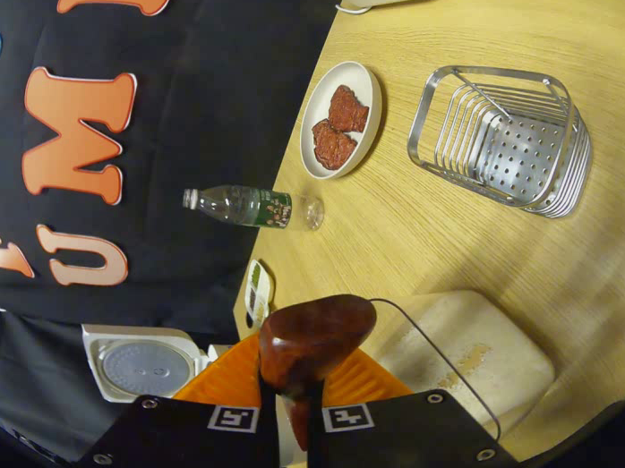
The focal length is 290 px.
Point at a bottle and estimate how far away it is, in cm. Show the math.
Location: (244, 206)
Opposite edges: (184, 196), (322, 217)
Apparent size = √((322 − 184)² + (217 − 196)²) = 140 px
True size ≈ 21.1 cm
Depth = focal length × true size / apparent size = 290 × 21.1 / 140 = 43.7 cm
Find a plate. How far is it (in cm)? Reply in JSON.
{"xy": [346, 73], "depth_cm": 40.2}
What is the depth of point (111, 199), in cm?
64.8
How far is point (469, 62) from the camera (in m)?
0.21
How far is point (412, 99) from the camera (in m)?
0.30
